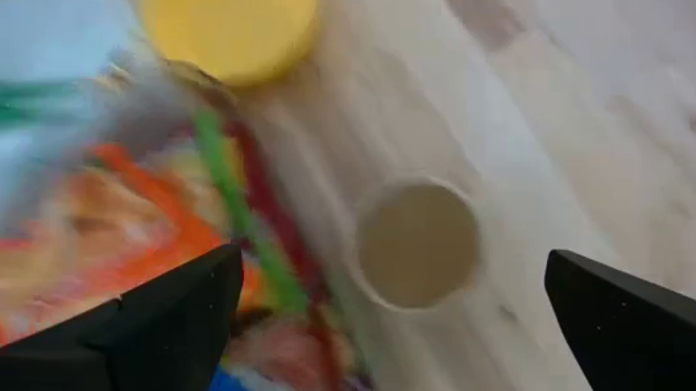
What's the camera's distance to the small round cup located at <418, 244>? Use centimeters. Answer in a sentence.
Its depth is about 18.0 cm.
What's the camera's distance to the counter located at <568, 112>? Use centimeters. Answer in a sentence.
Its depth is about 26.1 cm.
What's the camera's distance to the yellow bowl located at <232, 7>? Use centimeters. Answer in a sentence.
Its depth is about 27.7 cm.
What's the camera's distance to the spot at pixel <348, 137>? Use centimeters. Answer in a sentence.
Its depth is about 29.4 cm.
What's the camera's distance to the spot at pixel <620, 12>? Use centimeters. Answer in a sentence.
Its depth is about 25.3 cm.
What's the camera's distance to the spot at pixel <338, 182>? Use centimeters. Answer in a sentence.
Its depth is about 29.6 cm.
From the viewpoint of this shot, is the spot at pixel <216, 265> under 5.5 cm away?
No
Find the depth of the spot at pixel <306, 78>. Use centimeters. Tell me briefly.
Approximately 30.0 cm.
